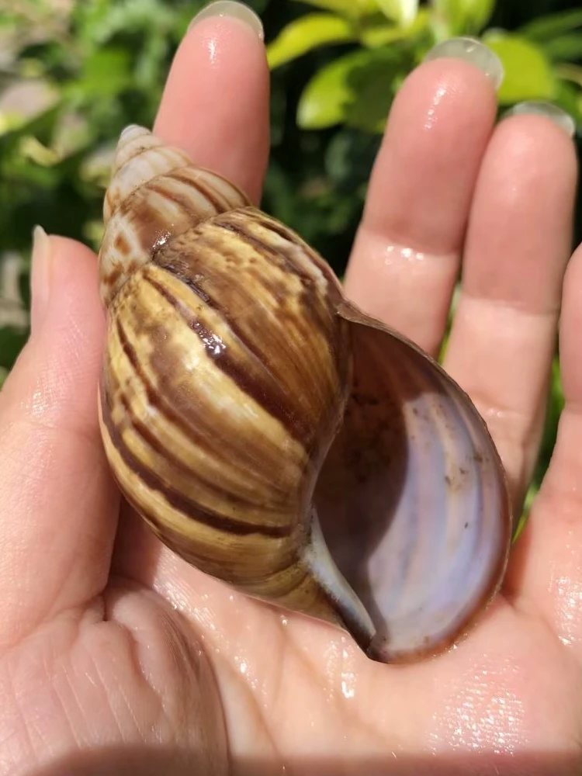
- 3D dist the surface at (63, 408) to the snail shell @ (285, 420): 3.6 cm.
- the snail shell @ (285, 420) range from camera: 16.4 cm.
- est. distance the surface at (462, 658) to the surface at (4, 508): 7.4 cm.
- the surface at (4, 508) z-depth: 17.1 cm.
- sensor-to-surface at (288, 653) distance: 19.1 cm.
